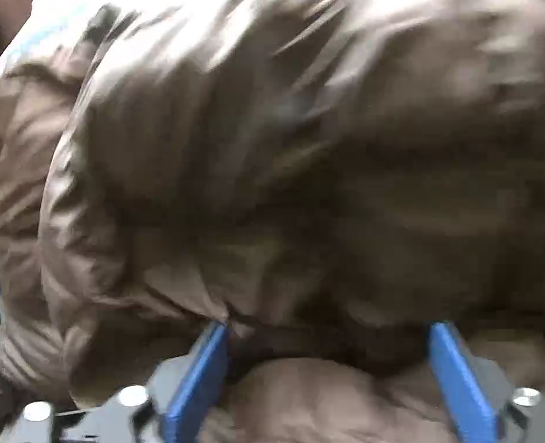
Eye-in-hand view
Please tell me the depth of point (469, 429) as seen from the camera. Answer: 7.1 cm
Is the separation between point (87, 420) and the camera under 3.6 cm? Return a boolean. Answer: false
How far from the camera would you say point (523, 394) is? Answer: 6.4 cm
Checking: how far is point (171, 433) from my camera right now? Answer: 7.0 cm
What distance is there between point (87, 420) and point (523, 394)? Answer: 10.8 cm
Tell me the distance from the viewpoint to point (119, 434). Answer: 6.5 cm
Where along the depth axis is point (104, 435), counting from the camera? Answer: 6.4 cm
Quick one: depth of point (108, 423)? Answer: 6.8 cm
